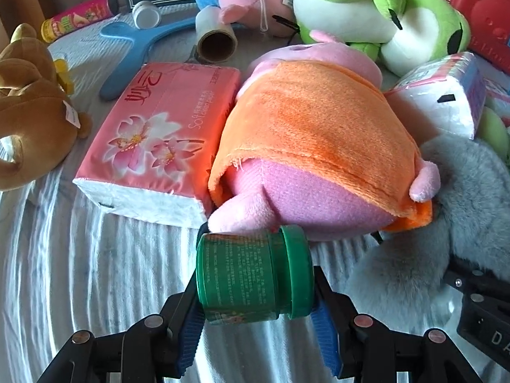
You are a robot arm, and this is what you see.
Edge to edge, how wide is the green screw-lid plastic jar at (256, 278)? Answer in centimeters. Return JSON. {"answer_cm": 4.2}
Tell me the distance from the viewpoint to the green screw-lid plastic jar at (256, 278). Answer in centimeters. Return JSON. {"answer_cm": 8.8}
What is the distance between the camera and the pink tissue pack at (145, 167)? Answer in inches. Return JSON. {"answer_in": 5.1}
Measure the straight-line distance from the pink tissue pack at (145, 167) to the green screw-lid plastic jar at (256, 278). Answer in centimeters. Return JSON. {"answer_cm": 8.7}
